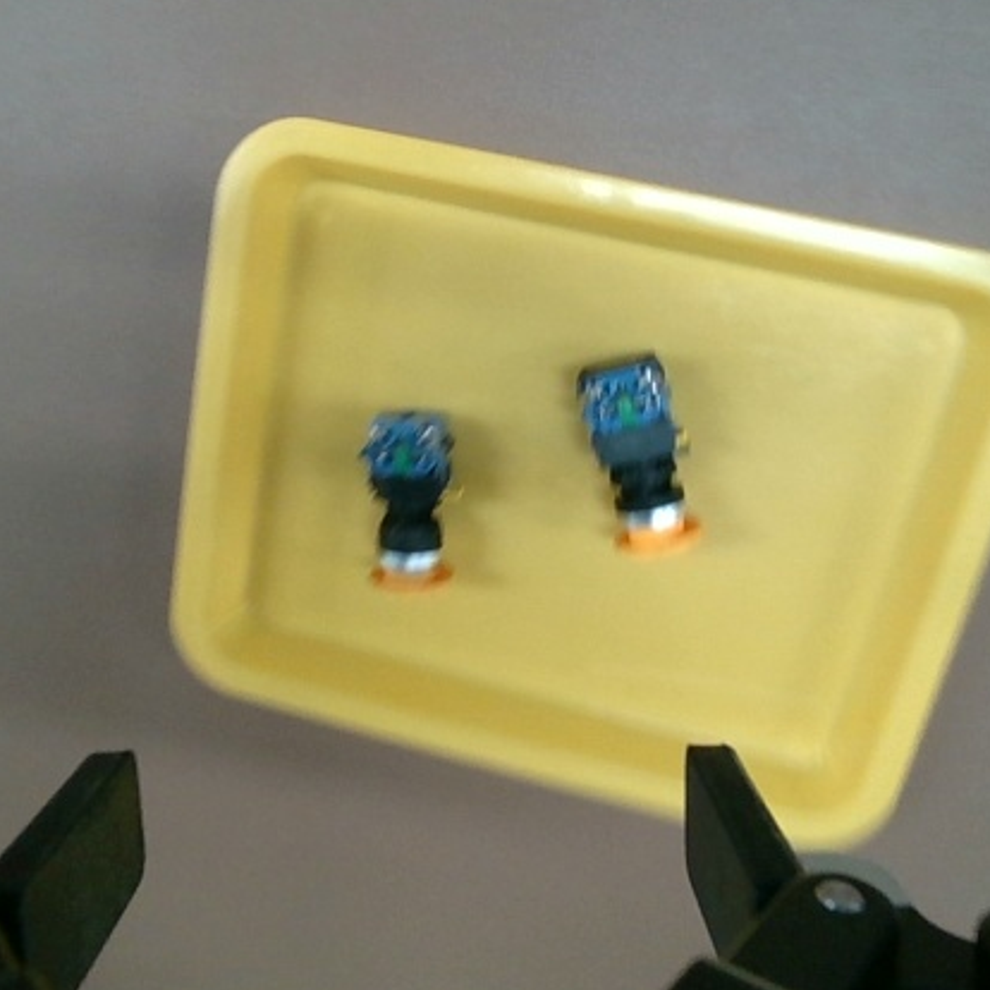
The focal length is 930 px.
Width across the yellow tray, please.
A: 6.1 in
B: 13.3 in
B
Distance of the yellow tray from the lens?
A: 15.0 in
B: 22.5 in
A
